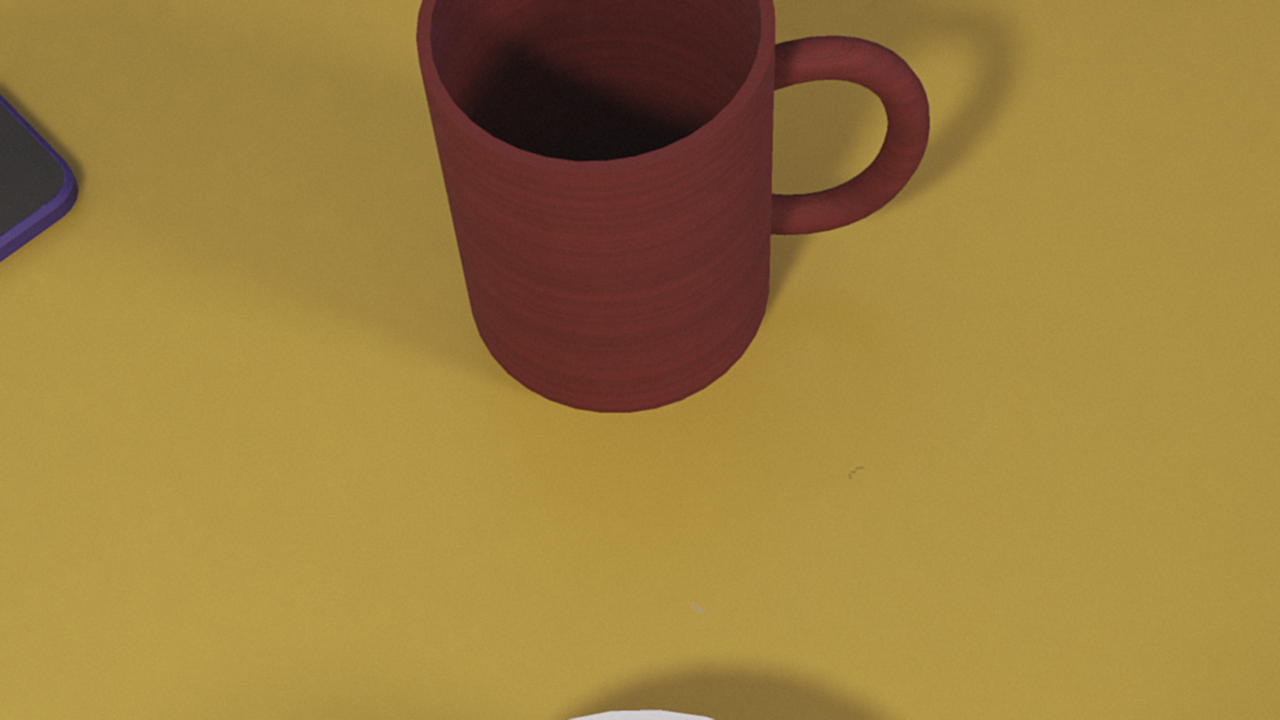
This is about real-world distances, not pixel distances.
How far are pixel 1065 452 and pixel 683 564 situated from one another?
97 mm

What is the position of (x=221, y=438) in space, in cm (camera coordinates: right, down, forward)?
(-10.3, 1.9, 53.3)

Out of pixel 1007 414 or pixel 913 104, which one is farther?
pixel 1007 414

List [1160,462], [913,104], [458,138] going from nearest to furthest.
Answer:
[458,138] → [913,104] → [1160,462]

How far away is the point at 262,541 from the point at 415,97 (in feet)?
0.440

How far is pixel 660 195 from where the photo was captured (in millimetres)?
452

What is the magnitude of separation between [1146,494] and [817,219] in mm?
103

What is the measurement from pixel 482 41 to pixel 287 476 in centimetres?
11.7

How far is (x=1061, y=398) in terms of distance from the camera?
52.9cm

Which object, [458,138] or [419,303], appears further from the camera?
[419,303]

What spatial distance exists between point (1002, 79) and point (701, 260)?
0.448 ft

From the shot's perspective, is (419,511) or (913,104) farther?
(419,511)

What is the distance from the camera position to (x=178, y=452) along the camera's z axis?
53.2 centimetres

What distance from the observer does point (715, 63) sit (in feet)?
1.679

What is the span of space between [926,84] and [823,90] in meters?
0.028

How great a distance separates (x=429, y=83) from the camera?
0.454m

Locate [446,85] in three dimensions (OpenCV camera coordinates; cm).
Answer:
(-4.4, -6.2, 48.6)

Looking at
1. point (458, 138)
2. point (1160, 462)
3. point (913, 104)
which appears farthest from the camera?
point (1160, 462)

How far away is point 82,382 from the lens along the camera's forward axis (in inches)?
21.36

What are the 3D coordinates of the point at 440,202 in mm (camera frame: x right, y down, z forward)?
(-52, -41, 565)

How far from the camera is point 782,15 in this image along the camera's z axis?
1.938 ft

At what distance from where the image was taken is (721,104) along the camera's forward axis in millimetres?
523

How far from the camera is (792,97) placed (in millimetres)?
577
